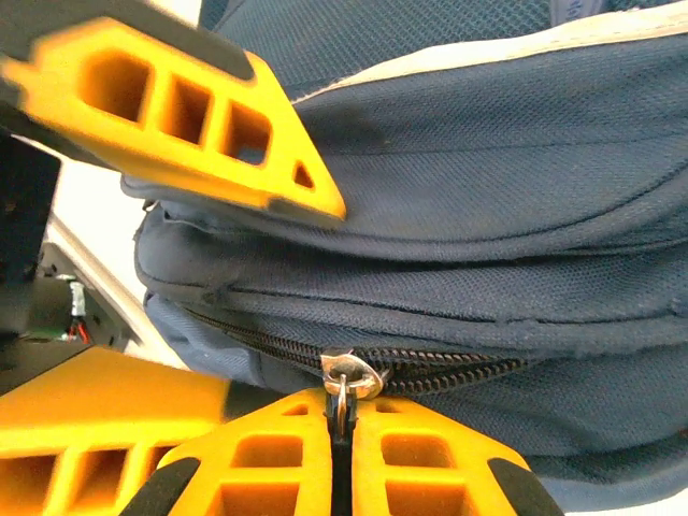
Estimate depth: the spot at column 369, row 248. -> Roughly 3.8 inches.
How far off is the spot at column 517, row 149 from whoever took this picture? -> 3.7 inches from the camera.
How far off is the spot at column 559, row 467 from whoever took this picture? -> I'd say 4.1 inches.
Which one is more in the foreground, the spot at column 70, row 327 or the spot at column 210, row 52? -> I'd say the spot at column 210, row 52.
